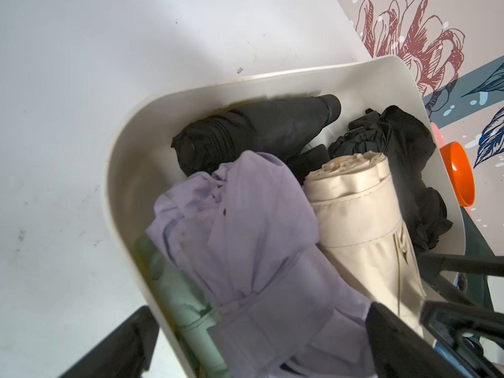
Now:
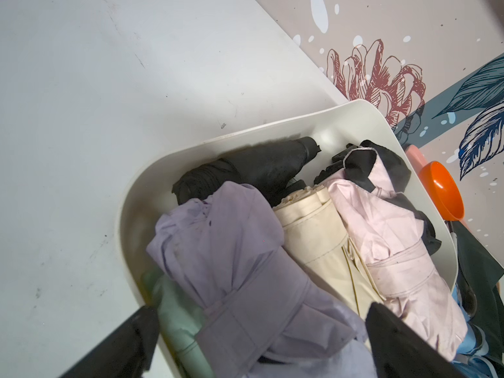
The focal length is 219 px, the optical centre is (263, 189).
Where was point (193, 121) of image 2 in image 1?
[206, 59]
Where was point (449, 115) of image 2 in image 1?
[481, 95]
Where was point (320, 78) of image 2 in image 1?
[350, 32]
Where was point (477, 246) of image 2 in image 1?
[477, 235]
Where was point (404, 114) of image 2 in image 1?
[432, 88]
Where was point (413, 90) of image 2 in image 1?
[449, 61]
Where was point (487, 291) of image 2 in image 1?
[478, 278]
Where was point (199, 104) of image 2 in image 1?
[214, 39]
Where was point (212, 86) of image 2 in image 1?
[230, 20]
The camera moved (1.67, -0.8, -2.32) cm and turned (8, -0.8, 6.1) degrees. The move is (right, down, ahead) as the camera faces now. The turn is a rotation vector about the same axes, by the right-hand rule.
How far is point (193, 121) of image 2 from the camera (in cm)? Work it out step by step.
Match in image 1: (206, 59)
Lens distortion: small, but non-square pixels can throw off triangulation
Depth by eye ≈ 24.5 cm
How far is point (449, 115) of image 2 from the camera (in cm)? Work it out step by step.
Match in image 1: (481, 95)
Lens distortion: small, but non-square pixels can throw off triangulation
Depth by eye ≈ 46.7 cm
